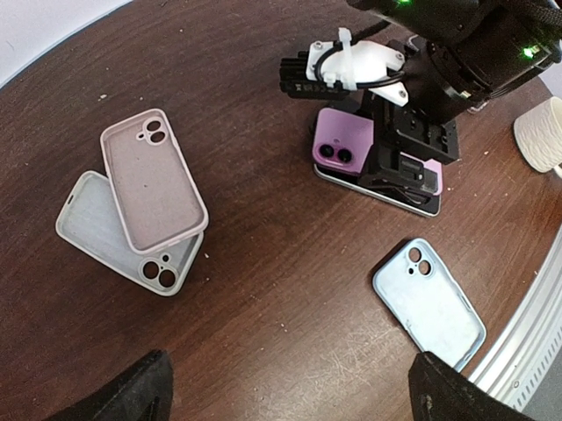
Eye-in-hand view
the surface at 137,216 camera range (cm) = 24
dist the surface at 35,276 to the surface at 293,368 (cm) = 28
spatial distance the surface at 137,216 to the surface at 500,51 (cm) = 30
proximity winner the surface at 320,314 vs the surface at 500,51 = surface at 500,51
the surface at 35,276 distance from viewpoint (cm) = 23
